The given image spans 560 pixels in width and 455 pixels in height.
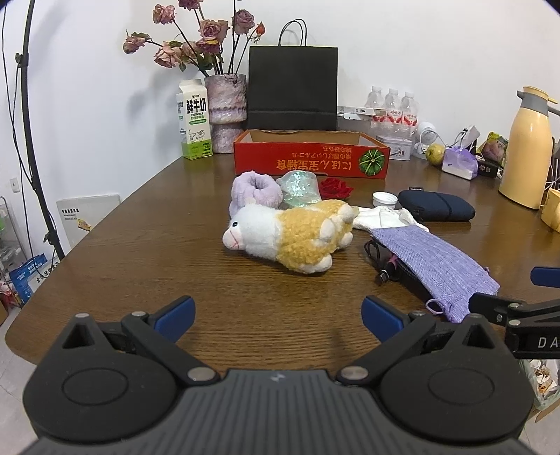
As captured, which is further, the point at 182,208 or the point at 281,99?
the point at 281,99

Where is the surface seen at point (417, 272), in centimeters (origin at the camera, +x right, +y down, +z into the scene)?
(12.7, 3.6, 21.5)

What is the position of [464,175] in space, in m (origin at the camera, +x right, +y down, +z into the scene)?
(0.529, -0.166, 0.597)

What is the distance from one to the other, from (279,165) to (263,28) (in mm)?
365

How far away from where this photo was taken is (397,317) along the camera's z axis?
10.3 cm

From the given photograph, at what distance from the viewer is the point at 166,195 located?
455mm

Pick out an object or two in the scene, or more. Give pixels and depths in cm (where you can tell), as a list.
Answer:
- milk carton [194, 120]: 65.4 cm
- black cable [383, 270]
- flat purple drawstring pouch [438, 266]: 22.2 cm
- lilac fluffy ring [256, 190]
- black paper bag [292, 89]: 65.8 cm
- shiny green wrap [301, 187]: 33.2 cm

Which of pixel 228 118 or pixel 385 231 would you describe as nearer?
pixel 385 231

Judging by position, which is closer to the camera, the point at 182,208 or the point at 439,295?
the point at 439,295

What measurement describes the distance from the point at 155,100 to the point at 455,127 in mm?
1120

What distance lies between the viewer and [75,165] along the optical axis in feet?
2.774

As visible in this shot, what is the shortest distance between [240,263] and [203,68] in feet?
2.071

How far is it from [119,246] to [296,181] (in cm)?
24.9

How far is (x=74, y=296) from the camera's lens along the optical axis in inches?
8.24

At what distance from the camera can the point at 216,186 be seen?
48.5cm

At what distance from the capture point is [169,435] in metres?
0.036

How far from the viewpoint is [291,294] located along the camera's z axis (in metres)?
0.231

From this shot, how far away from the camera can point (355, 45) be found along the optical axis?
0.672 metres
